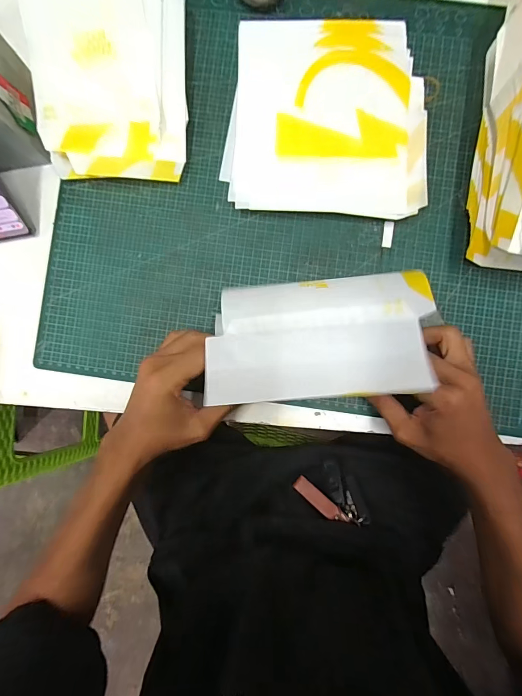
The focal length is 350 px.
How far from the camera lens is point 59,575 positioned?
12.08 inches

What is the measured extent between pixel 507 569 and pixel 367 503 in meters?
0.168

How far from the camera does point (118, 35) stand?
0.341 m

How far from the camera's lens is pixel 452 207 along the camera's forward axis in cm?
36.6

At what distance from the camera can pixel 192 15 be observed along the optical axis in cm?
37.5

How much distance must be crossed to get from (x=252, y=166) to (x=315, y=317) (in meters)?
0.191

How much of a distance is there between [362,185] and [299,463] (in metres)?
0.359

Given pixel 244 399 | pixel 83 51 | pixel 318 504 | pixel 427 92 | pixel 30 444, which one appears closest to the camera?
pixel 244 399

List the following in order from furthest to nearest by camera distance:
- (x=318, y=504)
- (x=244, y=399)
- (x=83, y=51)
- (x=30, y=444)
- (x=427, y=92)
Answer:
(x=30, y=444) → (x=318, y=504) → (x=427, y=92) → (x=83, y=51) → (x=244, y=399)

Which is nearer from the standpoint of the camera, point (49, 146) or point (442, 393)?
point (442, 393)

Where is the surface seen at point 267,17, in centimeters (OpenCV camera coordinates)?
(0.7, -36.0, 37.8)

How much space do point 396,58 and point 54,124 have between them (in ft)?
1.169

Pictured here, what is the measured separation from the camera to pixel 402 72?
14.35 inches

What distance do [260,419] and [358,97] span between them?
1.160 ft

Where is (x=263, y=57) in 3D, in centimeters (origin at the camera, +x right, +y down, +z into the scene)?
(0.2, -31.1, 37.1)

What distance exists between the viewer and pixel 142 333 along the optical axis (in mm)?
371

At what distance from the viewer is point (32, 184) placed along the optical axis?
0.379 metres

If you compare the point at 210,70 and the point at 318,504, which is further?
the point at 318,504

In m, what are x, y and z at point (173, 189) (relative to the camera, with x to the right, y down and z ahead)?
(-0.094, -0.170, 0.373)

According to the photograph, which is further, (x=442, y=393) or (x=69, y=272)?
(x=69, y=272)

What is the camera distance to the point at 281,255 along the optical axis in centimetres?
36.9

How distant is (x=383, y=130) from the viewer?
361 mm

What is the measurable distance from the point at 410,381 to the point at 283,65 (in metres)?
0.353
